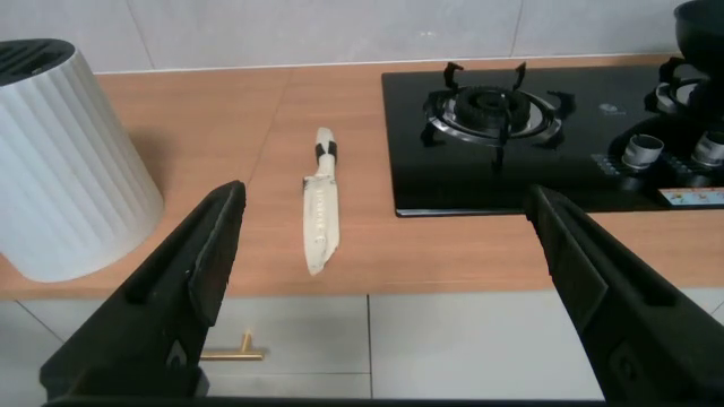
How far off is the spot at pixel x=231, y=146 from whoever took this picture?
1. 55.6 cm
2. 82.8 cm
1
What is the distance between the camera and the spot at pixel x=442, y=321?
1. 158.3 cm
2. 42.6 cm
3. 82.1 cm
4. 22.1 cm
2
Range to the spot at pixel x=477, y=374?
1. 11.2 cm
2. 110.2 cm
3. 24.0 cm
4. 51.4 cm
4
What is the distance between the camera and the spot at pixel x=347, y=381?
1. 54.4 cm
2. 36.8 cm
1
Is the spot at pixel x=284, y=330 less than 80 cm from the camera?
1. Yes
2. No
1
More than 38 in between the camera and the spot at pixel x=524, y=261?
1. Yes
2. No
2
